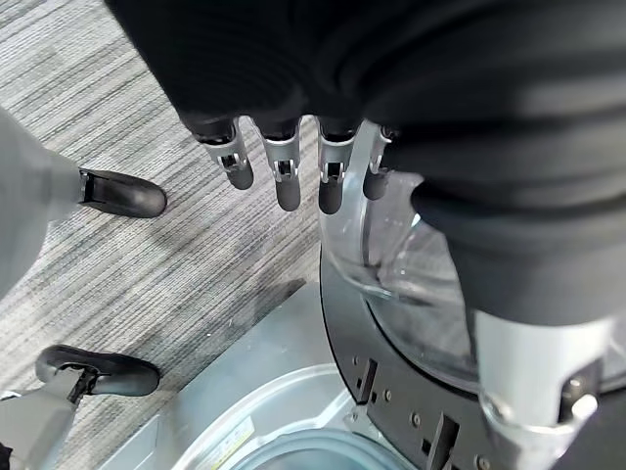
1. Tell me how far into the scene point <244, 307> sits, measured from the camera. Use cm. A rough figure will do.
Depth: 64 cm.
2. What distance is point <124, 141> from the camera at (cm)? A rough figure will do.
52 cm.
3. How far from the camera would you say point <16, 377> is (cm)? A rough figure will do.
Point <16, 377> sits about 52 cm away.
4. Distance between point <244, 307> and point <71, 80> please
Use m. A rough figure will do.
roughly 0.48 m
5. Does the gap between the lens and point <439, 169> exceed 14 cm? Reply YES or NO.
NO
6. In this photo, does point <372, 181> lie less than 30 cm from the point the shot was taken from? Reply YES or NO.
YES
